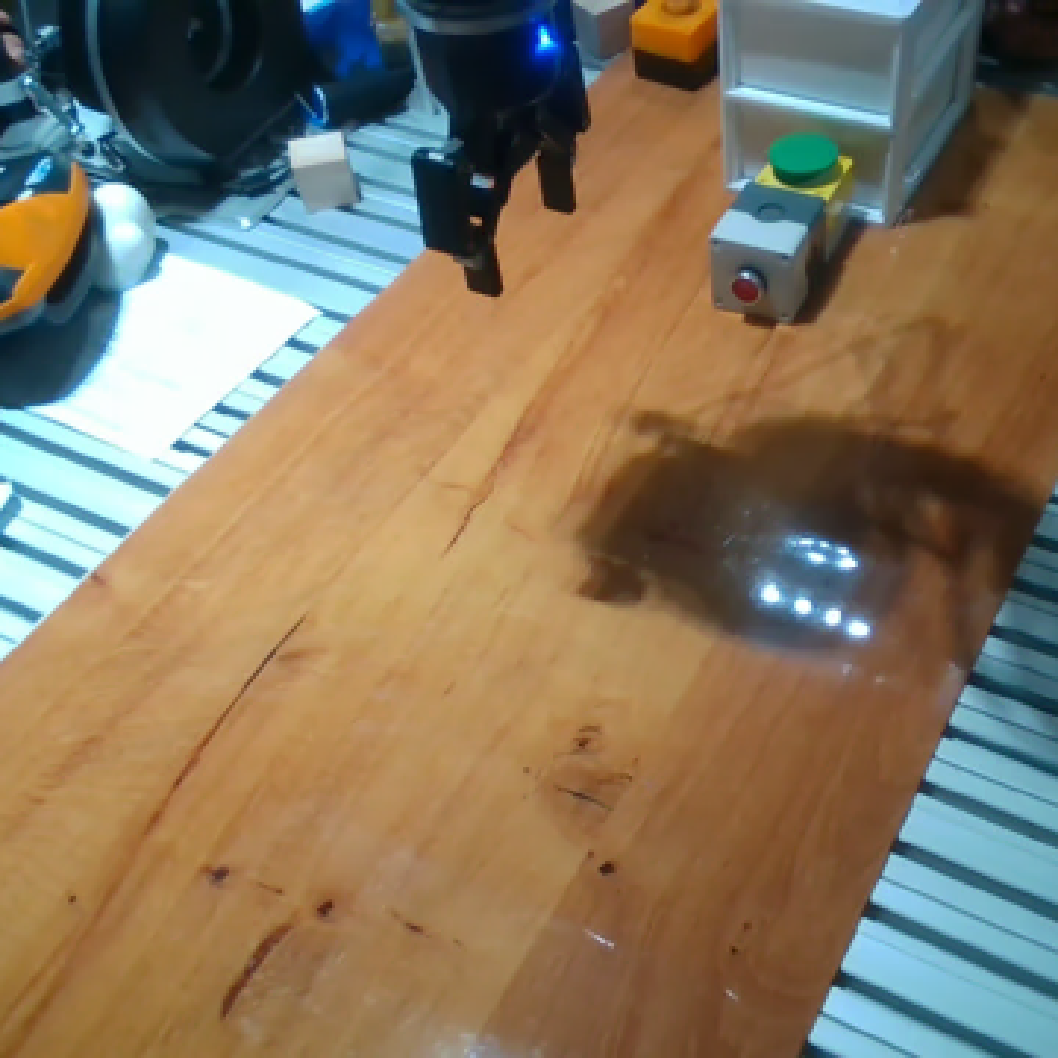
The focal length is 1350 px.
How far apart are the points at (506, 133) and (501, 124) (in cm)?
0.6
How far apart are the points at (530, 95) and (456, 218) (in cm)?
7.7
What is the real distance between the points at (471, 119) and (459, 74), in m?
0.026
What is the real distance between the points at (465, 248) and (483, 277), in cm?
3.9
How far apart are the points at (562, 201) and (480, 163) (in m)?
0.114
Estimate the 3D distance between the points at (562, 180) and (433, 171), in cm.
13.3
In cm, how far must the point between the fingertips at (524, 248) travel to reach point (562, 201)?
4.4
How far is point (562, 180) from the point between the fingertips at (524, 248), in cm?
4.9
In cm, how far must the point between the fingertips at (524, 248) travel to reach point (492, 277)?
5.2
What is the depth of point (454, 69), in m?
0.711
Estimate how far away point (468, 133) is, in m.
0.737
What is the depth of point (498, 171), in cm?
76.0
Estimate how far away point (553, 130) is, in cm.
79.4
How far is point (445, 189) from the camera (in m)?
0.730
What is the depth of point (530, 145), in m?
0.786
